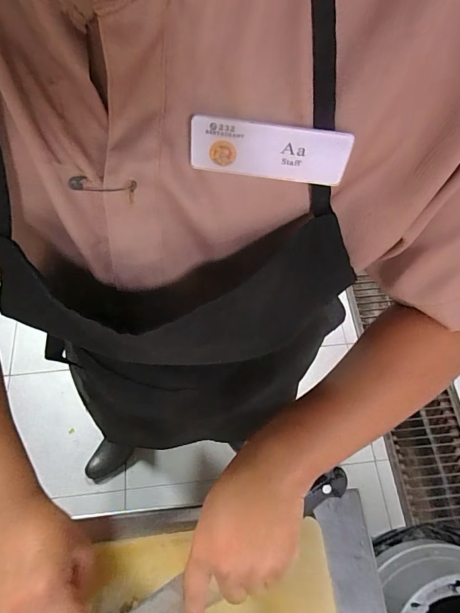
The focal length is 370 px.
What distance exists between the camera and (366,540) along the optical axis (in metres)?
0.38

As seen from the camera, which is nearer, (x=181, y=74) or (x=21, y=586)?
(x=181, y=74)

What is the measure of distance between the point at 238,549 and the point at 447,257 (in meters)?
0.24

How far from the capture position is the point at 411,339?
27.4cm

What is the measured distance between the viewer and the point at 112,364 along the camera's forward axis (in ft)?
1.24

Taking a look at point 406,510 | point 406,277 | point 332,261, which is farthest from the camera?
point 406,510

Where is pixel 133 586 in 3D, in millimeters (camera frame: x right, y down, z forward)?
(-93, 269, 355)

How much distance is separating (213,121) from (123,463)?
1.26 m

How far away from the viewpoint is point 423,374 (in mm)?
271

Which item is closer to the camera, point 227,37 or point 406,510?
point 227,37

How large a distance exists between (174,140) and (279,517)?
254 millimetres

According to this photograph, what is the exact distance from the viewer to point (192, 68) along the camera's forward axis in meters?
0.17

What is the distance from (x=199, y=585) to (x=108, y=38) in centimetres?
34.3

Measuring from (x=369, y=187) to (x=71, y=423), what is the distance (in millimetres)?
1314

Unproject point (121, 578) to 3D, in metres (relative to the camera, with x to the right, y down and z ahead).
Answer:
(-0.106, 0.265, 0.359)

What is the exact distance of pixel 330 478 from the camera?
0.979ft

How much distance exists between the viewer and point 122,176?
7.49 inches

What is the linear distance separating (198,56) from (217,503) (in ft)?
0.93

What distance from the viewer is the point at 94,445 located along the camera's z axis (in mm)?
1269

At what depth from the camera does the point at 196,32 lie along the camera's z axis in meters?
0.15

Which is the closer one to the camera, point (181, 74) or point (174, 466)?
point (181, 74)

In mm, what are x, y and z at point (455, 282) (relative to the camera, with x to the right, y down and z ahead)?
(150, -16, 246)

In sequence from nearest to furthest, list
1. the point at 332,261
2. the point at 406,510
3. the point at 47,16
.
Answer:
the point at 47,16
the point at 332,261
the point at 406,510
